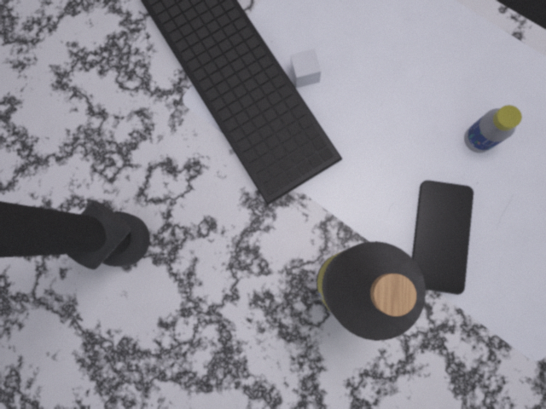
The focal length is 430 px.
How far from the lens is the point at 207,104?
65.6 centimetres

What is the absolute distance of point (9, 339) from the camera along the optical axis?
0.63m

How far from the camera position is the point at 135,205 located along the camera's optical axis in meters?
0.65

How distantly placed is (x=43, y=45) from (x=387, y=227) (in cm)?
61.9

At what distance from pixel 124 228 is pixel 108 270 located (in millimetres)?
134

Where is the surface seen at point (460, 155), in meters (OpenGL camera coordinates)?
(0.276, 0.072, -0.636)

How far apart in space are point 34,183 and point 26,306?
0.19 m

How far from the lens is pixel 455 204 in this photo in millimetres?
617

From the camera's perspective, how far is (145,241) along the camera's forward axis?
0.62 meters

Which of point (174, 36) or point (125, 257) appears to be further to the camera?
point (174, 36)

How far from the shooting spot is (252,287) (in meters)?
0.62

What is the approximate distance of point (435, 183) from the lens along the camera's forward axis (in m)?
0.62

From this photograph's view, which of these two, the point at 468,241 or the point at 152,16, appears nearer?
the point at 468,241

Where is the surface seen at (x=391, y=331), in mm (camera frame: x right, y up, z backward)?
(100, -107, -364)

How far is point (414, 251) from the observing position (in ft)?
2.00

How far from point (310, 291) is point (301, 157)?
0.20 meters

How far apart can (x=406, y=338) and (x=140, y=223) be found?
1.342 ft

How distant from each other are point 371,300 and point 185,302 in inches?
14.46

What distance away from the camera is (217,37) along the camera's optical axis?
669mm

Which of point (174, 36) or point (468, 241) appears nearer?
point (468, 241)

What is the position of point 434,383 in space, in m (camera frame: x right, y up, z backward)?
(0.221, -0.246, -0.590)
